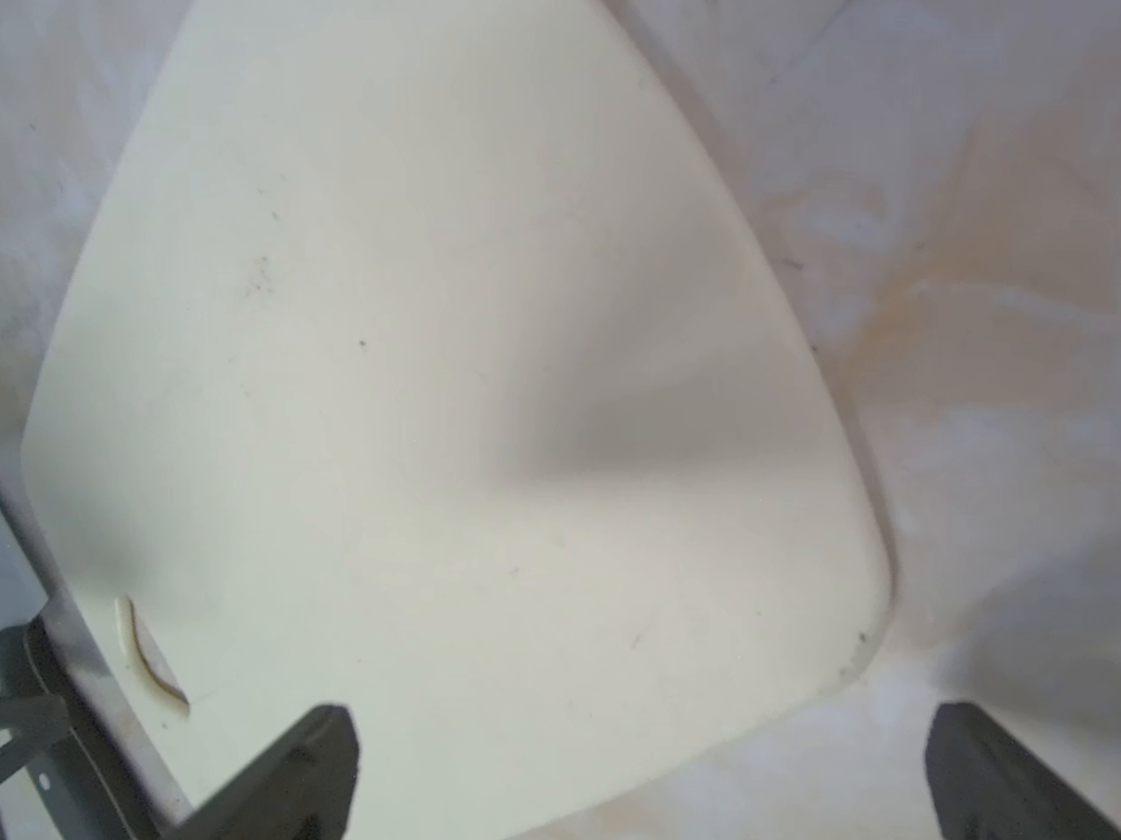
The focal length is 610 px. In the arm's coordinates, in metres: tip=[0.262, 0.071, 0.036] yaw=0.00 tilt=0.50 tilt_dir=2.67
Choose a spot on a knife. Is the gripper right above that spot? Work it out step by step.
Knife: pixel (95, 801)
Going straight down, the gripper lands at: (705, 598)
Error right in the picture ≈ -0.256 m
Error up in the picture ≈ -0.158 m
Picture right, in the arm's axes = (cos(yaw), sin(yaw)) = (cos(0.00), sin(0.00)) = (1.000, 0.000)
Picture up, in the arm's axes = (-sin(yaw), cos(yaw)) = (0.000, 1.000)
Move = error right × picture right + error up × picture up = -0.256 × (1.000, 0.000) + (-0.158) × (0.000, 1.000) = (-0.256, -0.158) m
Target = tip + move = (0.262, 0.071) + (-0.256, -0.158) = (0.006, -0.087) m
Length of the move = √((-0.256)² + (-0.158)²) = 0.301 m
Lined up (within 0.02 m)? 0.301 ≥ 0.02, so no
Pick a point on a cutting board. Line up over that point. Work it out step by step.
Cutting board: pixel (437, 454)
Going straight down, the gripper lands at: (705, 598)
Error right in the picture ≈ -0.065 m
Error up in the picture ≈ 0.017 m
Picture right, in the arm's axes = (cos(yaw), sin(yaw)) = (cos(0.00), sin(0.00)) = (1.000, 0.000)
Picture up, in the arm's axes = (-sin(yaw), cos(yaw)) = (0.000, 1.000)
Move = error right × picture right + error up × picture up = -0.065 × (1.000, 0.000) + 0.017 × (0.000, 1.000) = (-0.065, 0.017) m
Target = tip + move = (0.262, 0.071) + (-0.065, 0.017) = (0.197, 0.088) m
Length of the move = √((-0.065)² + 0.017²) = 0.067 m
Lined up already (within 0.02 m)? 0.067 ≥ 0.02, so no
